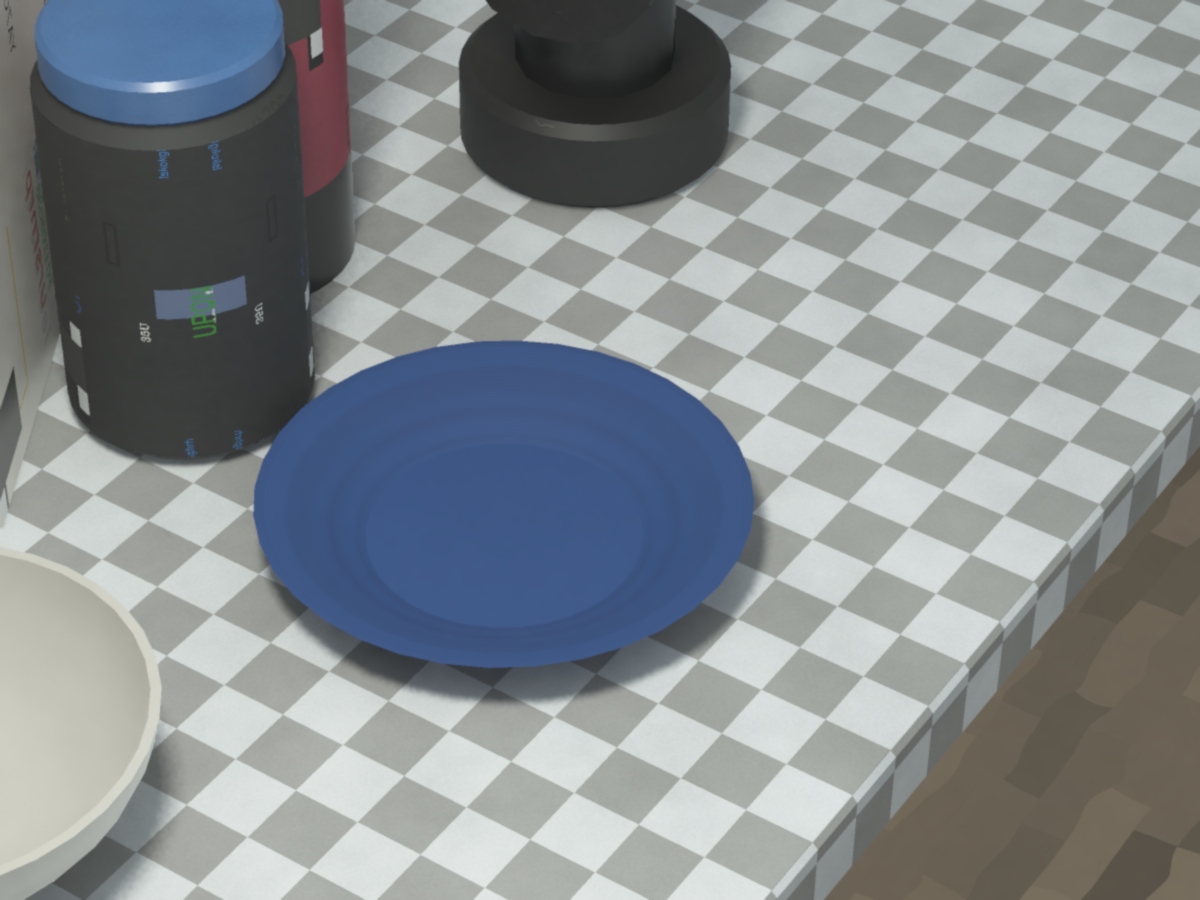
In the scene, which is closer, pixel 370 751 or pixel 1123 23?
pixel 370 751

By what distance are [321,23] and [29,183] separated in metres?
0.106

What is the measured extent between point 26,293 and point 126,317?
52mm

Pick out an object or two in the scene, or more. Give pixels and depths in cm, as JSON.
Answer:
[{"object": "plate", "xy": [503, 504], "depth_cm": 99.5}]

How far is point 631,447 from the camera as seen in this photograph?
1009 millimetres

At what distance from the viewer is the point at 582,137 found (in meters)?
1.101

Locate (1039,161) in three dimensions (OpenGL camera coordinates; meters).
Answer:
(0.157, 0.103, -1.148)

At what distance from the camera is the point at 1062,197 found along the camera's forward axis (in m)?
1.131

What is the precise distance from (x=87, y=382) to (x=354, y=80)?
0.224 meters

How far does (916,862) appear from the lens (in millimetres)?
2161

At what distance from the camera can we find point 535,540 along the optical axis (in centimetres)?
98.3

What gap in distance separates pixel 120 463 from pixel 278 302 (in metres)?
0.076

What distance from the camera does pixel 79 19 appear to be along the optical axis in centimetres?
95.0

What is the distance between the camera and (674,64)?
3.708 ft

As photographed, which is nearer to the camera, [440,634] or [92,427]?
[440,634]

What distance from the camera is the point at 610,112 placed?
1107mm

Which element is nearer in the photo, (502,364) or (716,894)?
(716,894)

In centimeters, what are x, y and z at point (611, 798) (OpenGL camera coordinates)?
(0.3, -9.8, -90.5)
